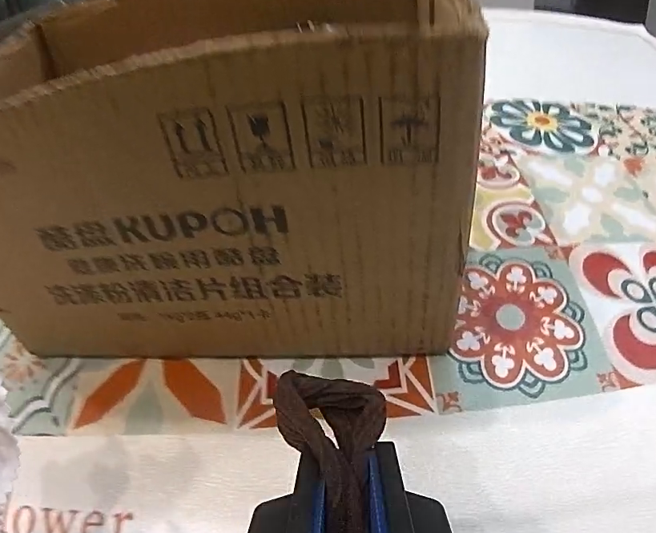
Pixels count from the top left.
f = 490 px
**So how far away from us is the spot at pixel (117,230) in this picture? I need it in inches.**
6.8

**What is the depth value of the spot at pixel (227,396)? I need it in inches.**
8.8

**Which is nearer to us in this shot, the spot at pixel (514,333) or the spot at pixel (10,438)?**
spot at pixel (10,438)

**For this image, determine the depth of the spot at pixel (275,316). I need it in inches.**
8.1

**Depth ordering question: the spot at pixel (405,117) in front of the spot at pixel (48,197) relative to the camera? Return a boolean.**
true

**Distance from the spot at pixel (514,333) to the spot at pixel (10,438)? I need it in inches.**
8.7

